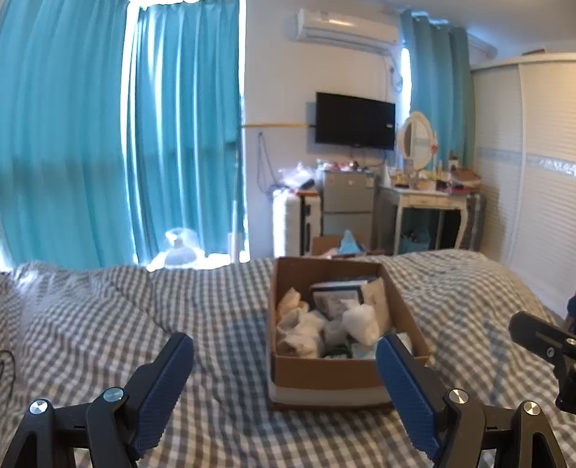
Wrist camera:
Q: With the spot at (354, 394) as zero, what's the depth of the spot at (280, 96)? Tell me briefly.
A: My estimate is 1.79 m.
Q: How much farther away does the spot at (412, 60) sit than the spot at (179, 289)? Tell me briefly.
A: Looks like 1.52 m.
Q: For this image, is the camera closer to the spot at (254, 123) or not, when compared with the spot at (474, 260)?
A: no
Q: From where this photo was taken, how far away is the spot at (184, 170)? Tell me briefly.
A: 2.17 m or so.
